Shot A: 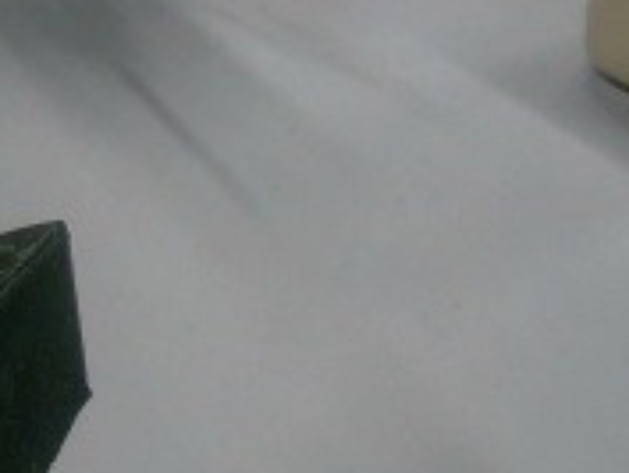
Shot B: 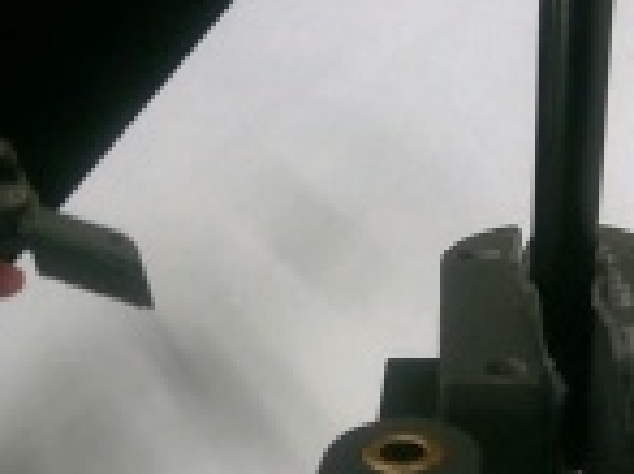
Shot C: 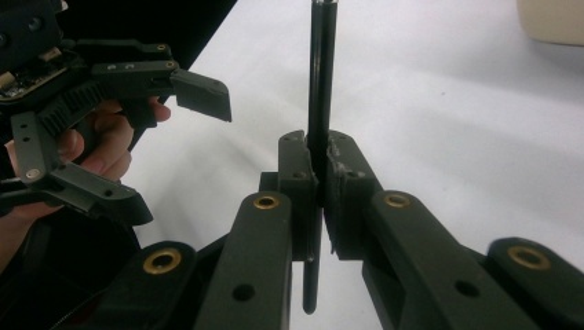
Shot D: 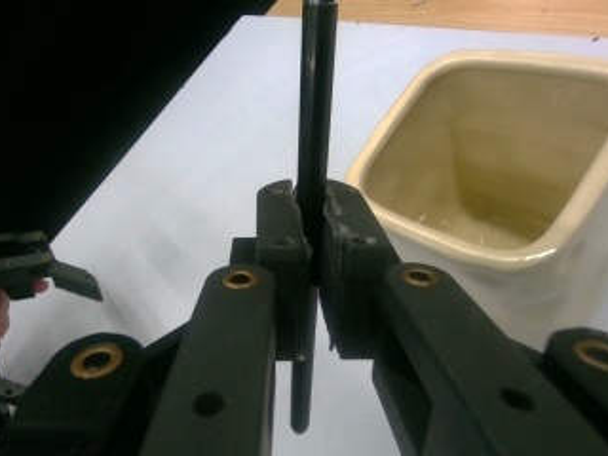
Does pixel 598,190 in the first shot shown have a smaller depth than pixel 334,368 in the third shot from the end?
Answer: yes
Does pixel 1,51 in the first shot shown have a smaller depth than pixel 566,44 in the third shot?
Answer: no
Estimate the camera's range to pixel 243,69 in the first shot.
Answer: 333 mm
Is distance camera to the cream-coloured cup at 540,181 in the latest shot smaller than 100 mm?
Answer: no
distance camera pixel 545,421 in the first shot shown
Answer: 190 mm
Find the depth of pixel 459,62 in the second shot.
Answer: 355 mm
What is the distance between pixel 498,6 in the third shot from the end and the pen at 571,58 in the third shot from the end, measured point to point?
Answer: 282 mm
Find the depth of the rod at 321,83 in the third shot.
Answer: 91 mm
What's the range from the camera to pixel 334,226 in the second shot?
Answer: 351 mm
